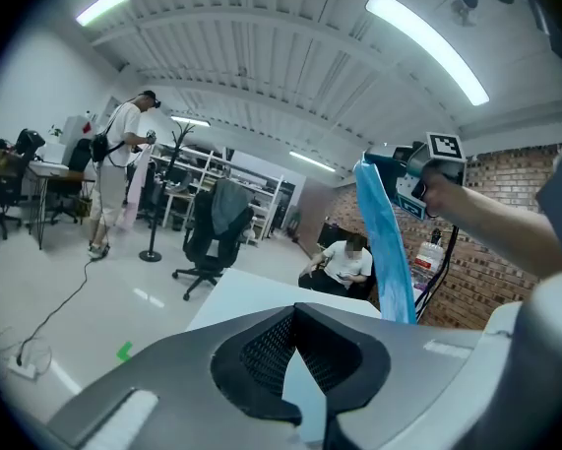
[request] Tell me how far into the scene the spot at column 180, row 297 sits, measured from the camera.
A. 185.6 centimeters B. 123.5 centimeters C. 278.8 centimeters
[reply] B
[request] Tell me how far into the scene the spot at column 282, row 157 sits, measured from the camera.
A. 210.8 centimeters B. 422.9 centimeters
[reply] B
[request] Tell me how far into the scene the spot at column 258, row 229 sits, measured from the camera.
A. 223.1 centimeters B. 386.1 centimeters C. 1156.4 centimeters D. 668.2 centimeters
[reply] B
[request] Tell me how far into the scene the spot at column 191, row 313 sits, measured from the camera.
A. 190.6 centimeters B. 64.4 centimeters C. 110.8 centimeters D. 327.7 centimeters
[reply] C
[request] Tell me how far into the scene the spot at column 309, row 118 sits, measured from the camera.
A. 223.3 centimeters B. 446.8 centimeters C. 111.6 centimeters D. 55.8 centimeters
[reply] A
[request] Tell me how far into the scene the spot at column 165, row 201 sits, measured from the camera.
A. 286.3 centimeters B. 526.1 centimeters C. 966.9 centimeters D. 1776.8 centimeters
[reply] A
